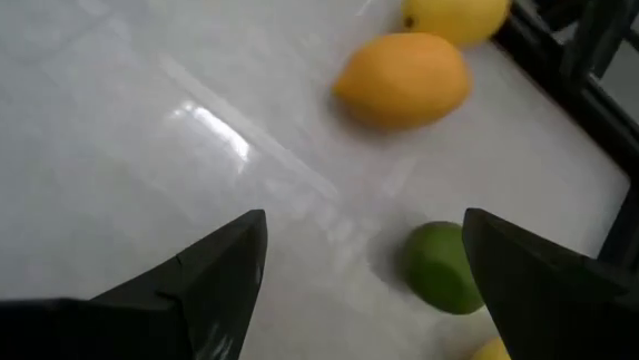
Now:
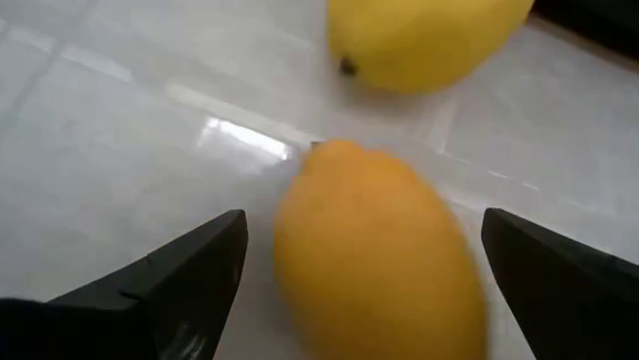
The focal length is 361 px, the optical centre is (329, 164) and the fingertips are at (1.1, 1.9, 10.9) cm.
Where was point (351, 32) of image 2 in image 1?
[420, 5]
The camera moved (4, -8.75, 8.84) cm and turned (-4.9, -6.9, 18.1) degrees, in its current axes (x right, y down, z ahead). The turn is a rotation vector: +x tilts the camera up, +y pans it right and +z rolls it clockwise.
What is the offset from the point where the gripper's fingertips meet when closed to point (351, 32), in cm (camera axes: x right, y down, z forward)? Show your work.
Same point in image 1: (420, 5)
Lens distortion: small
With the camera's turn undone = (420, 5) rotated by (4.9, 6.9, -18.1) degrees = (408, -68)
Shift in y = -68 - 32 = -100 px
Pixels from centre = -68 - 164 = -232 px
Depth = (focal length * move down - pixels from centre * move ahead) / shift = (361 * (-8.75) - (-232) * 8.84) / (-100) = (-3158.75 - (-2050.88)) / (-100) = -1107.87 / (-100) = 11.1 cm
Right of the camera = (x - centre x) * depth / focal length = (351 - 329) * 11.1 / 361 = 0.7 cm
Down from the camera = (y - centre y) * depth / focal length = (32 - 164) * 11.1 / 361 = -4.1 cm
Offset = (right, down, depth) - fingertips = (0.7, -4.1, 11.1) - (1.1, 1.9, 10.9) = (-0.4, -6.0, 0.2) cm
Would closing now pinch that exact spot? no
